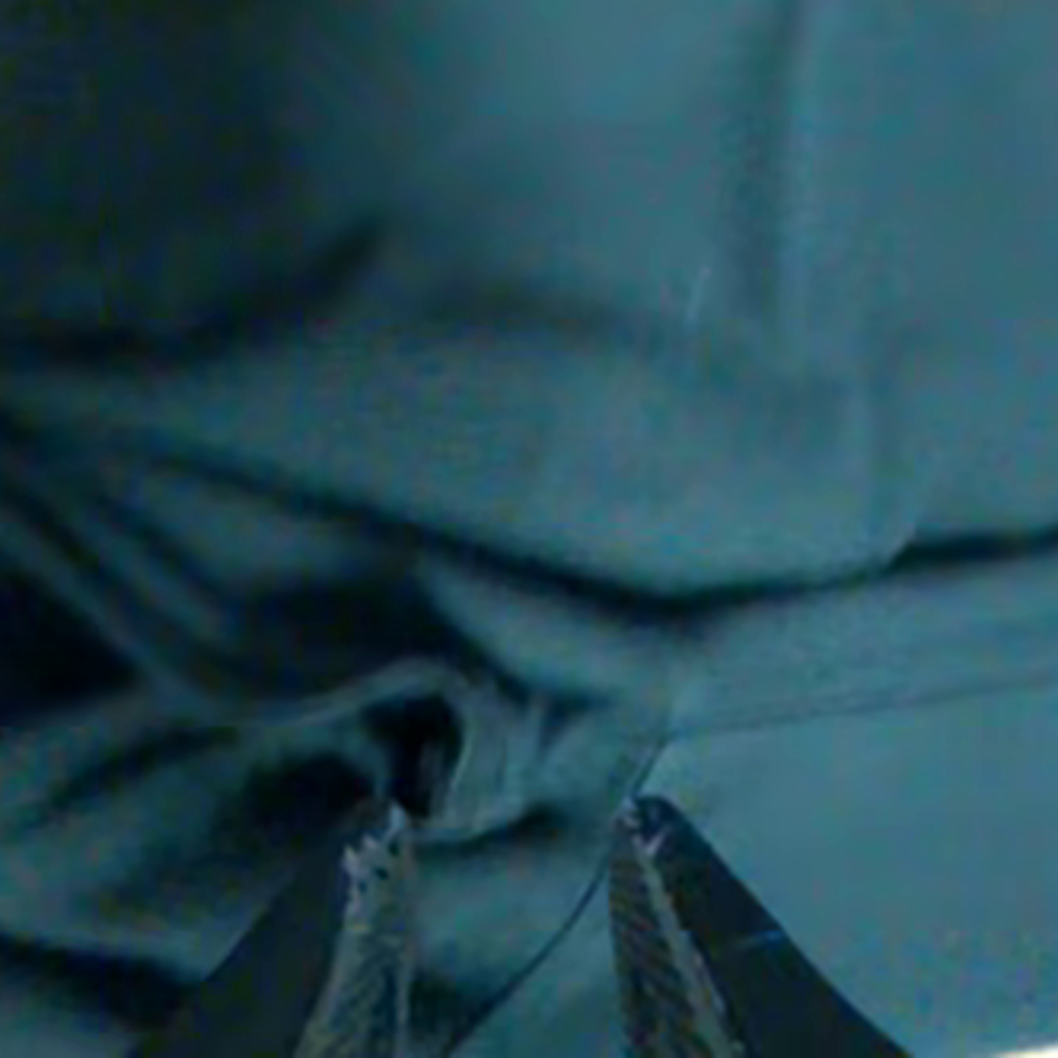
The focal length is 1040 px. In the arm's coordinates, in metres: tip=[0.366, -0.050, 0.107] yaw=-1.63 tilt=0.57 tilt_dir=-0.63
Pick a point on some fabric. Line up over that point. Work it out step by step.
Fabric: at (489, 368)
Going straight down, the gripper lands at: (321, 669)
Offset right in the picture: about 0.035 m
Offset up in the picture: about 0.060 m
Picture right, in the arm's axes = (cos(yaw), sin(yaw)) = (cos(-1.63), sin(-1.63)) = (-0.059, -0.998)
Picture up, in the arm's axes = (-sin(yaw), cos(yaw)) = (0.998, -0.059)
Move = offset right * picture right + offset up * picture up = 0.035 * (-0.059, -0.998) + 0.060 * (0.998, -0.059) = (0.058, -0.038) m
Target = tip + move = (0.366, -0.050) + (0.058, -0.038) = (0.424, -0.088) m
Distance to move = sqrt(0.058^2 + (-0.038)^2) = 0.069 m
Lined up before the move (within 0.02 m)? 0.069 >= 0.02, so no
